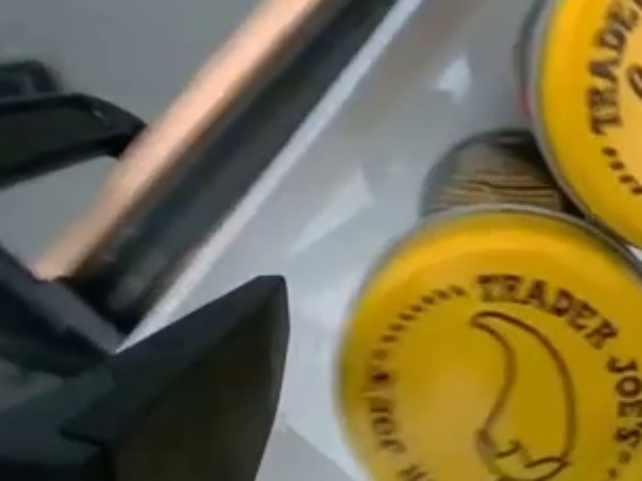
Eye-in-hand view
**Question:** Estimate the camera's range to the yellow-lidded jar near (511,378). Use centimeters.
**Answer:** 8.8

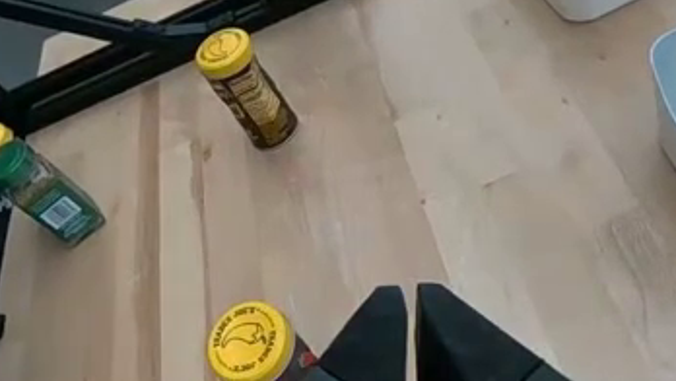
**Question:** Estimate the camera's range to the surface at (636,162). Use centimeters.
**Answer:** 44.5

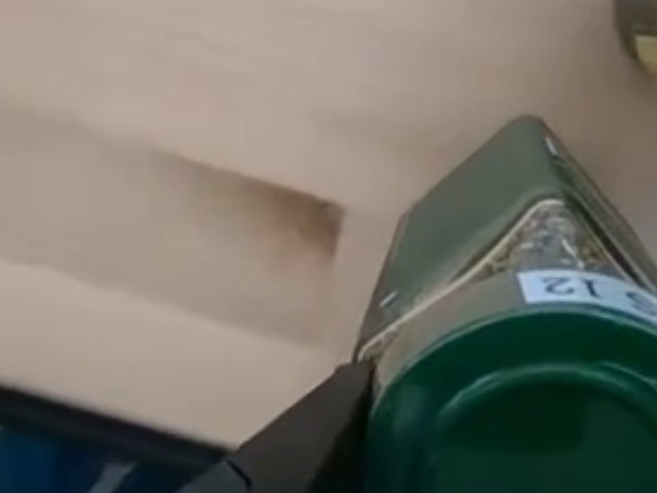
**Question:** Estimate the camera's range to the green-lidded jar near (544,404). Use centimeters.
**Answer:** 8.0

